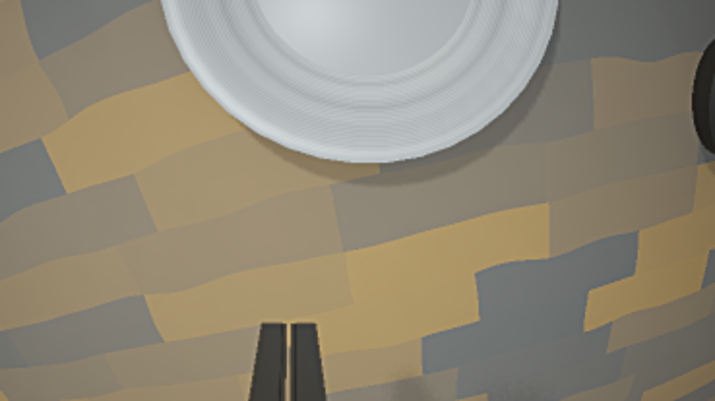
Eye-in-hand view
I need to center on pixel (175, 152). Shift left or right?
Left
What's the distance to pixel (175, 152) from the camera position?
About 22.7 cm
